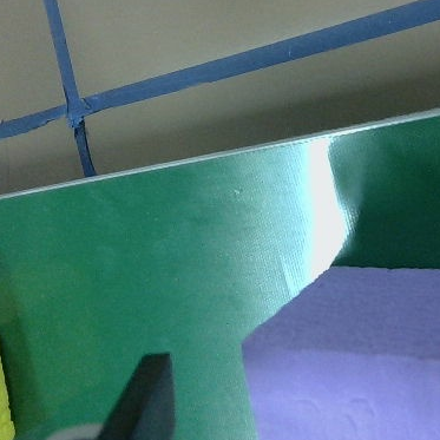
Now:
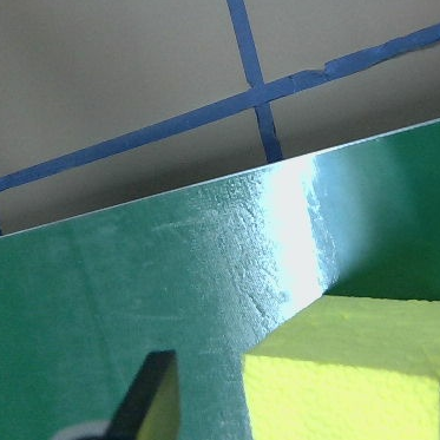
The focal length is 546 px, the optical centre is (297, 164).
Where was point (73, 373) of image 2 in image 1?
hidden
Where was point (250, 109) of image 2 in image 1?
out of view
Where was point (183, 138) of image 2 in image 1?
[380, 45]
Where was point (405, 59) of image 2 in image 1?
out of view
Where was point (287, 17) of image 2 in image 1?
out of view
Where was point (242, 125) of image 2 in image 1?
out of view
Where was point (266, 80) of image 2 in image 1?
out of view
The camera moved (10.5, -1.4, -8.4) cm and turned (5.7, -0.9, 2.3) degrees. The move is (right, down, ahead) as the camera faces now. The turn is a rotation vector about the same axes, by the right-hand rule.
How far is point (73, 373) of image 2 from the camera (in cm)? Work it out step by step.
In image 1: hidden, so can't triangulate
Estimated depth ≈ 27.9 cm
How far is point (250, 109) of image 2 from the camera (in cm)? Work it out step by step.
In image 1: out of view, so can't triangulate
Estimated depth ≈ 30.2 cm
